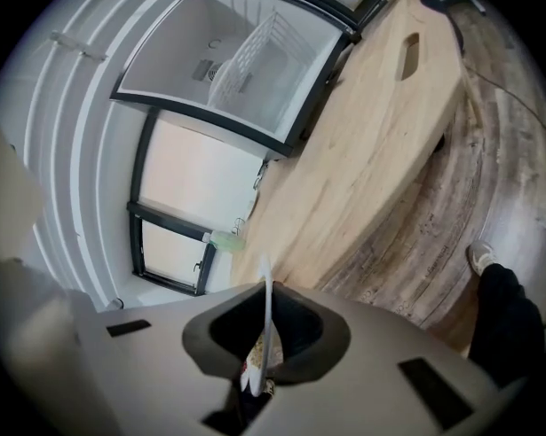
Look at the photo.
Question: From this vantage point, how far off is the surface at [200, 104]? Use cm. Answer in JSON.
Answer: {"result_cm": 18.7}

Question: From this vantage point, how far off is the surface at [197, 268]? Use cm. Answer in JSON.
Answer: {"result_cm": 129.8}

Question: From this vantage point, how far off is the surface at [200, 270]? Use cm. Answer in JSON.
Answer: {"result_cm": 128.1}

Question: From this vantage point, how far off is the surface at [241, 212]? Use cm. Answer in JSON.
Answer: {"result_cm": 113.7}

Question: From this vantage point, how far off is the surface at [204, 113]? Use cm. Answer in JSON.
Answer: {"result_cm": 19.4}

